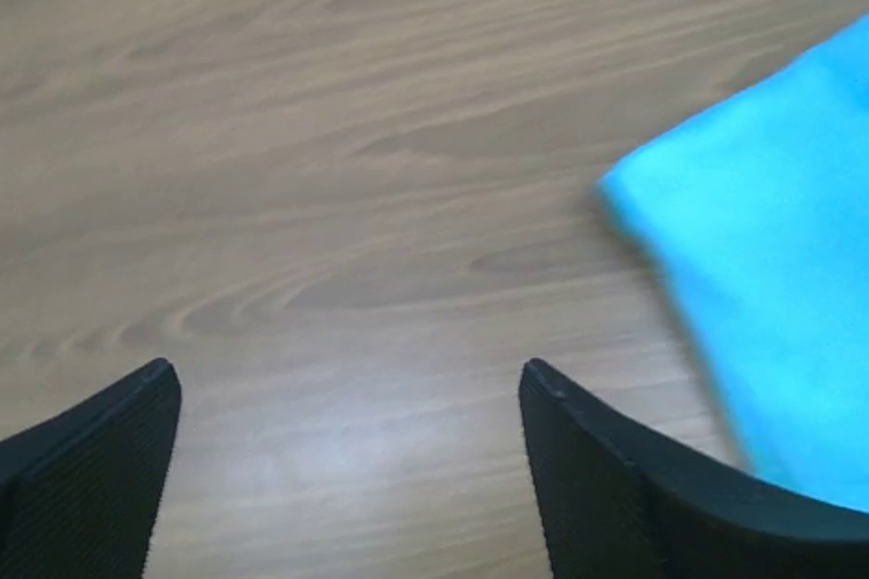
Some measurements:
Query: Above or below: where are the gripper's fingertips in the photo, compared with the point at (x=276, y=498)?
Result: above
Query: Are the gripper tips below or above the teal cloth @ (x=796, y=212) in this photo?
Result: below
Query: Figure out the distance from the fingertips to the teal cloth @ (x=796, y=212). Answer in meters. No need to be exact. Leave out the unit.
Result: 0.27
